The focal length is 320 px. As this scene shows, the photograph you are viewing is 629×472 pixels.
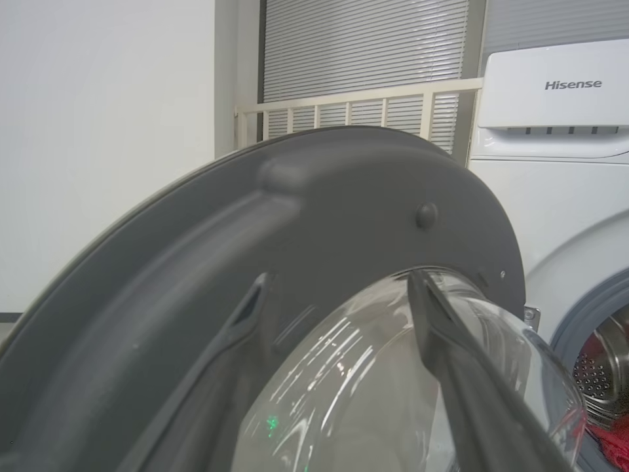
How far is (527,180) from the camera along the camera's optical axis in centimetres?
35.7

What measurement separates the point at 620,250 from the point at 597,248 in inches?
0.86

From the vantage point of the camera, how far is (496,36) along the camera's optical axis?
109.0 centimetres

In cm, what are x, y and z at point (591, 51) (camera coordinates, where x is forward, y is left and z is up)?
(31.3, -29.6, 20.0)

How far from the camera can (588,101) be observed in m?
0.314

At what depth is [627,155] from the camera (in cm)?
29.8

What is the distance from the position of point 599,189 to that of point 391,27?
130.3cm

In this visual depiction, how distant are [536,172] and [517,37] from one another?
1030mm

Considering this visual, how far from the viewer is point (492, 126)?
374 millimetres

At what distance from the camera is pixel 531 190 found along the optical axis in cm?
35.5

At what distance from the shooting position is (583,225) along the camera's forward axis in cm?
32.6

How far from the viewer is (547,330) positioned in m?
0.364

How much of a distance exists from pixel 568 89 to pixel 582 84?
1.4cm

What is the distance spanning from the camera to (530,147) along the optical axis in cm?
35.2

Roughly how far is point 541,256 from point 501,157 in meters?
0.130

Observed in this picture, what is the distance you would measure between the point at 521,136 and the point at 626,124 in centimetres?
9.8

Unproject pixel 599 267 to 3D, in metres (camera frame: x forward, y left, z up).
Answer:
(0.331, -0.329, -0.036)

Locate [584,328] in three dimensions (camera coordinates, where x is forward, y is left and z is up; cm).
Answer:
(34.8, -32.9, -11.2)
